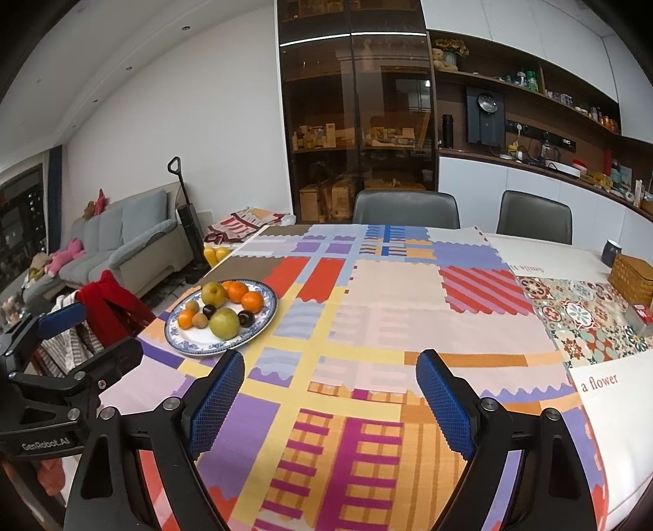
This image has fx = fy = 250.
How much distance separates the camera from point (176, 320) in metres? Leave out the unit.
Answer:
0.405
Along the viewing direction, how far away is point (372, 338) in metres? Leave out the unit.
Answer:
0.366
Please report how much more distance separates the camera from point (178, 364) than from point (183, 422). (Unit: metres) Leave out the unit.
Answer:
0.263
What's the range from the camera to point (455, 260) in metres? Leave out the unit.
Answer:
0.562
Find the depth of point (284, 193). (Unit: metres) Leave out the unit.
Answer:
1.782
